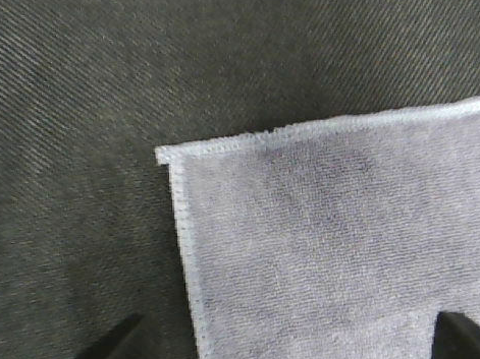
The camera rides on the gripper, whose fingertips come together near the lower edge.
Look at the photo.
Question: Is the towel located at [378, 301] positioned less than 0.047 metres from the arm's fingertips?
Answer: Nope.

